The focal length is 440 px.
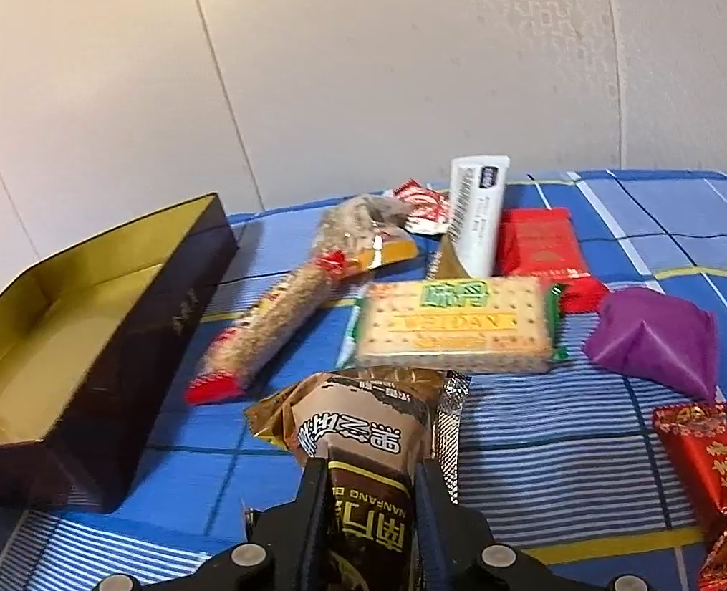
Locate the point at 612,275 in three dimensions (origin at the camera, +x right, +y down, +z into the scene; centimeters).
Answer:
(14.3, -1.5, 22.7)

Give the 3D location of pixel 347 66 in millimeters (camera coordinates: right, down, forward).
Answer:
(-16, -221, 382)

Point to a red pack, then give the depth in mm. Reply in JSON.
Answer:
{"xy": [538, 246], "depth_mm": 240}

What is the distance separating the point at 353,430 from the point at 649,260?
22.3 centimetres

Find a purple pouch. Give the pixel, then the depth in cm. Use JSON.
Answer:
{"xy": [657, 342], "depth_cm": 14.8}

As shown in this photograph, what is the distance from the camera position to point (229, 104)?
16.30 inches

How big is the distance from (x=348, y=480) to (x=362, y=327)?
0.112 m

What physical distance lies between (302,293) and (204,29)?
1.077 ft

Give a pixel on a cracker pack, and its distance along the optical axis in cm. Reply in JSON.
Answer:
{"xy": [456, 324], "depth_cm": 19.0}

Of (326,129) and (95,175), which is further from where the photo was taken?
(95,175)

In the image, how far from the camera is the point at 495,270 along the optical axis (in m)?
0.251

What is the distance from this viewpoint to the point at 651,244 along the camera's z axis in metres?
0.244

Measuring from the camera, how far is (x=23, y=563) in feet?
0.455

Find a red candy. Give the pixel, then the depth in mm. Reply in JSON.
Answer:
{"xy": [725, 500], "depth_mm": 90}

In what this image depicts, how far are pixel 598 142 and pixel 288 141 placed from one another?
31.7 cm

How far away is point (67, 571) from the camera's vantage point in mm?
135

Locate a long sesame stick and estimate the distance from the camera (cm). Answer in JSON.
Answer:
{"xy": [273, 328], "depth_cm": 22.1}

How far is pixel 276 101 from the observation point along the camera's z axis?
0.409 metres

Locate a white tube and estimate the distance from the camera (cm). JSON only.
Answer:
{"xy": [478, 213], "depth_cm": 27.4}

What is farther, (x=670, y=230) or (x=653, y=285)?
(x=670, y=230)

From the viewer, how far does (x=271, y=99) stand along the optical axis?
0.408 meters

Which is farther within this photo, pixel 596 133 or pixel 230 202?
pixel 230 202

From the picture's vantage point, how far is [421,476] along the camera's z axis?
9.9cm
